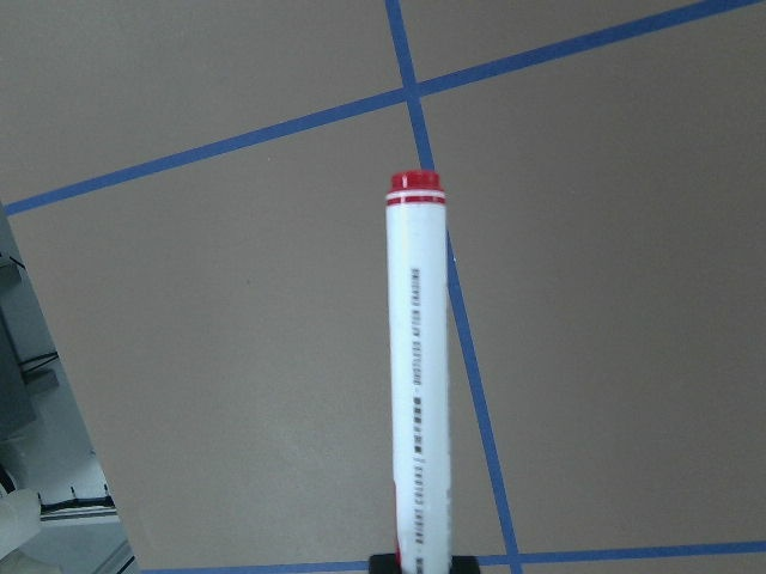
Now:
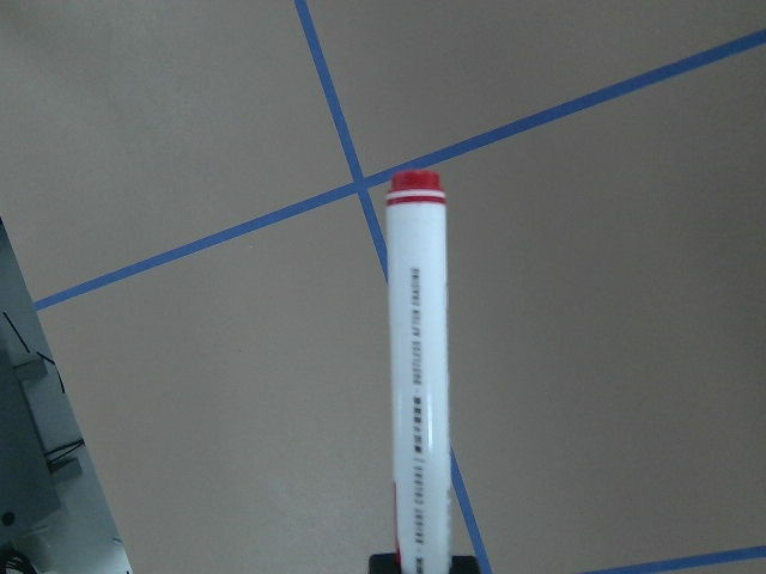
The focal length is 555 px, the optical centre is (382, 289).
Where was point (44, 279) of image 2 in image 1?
[17, 179]
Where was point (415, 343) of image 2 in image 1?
moved
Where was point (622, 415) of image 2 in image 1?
[692, 389]
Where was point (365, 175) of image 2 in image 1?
[418, 80]
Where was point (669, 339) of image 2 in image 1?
[763, 308]
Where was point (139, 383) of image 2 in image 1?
[129, 308]
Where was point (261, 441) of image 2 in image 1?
[268, 384]
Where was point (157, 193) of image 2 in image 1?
[157, 82]
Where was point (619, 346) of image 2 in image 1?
[702, 311]
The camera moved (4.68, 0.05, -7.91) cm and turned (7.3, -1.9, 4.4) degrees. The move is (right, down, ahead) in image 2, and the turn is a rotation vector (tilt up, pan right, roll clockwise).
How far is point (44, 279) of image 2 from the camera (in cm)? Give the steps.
In image 1: (17, 179)
Lens distortion: small
Without the rotation = (17, 179) rotated by (-7.3, 1.9, -4.4) degrees = (43, 279)
Disparity in x = 43 − 44 = -1 px, too small to triangulate
Depth ≈ 60.2 cm
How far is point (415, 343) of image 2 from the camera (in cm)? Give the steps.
In image 1: it moved, so can't triangulate
Depth ≈ 12.9 cm
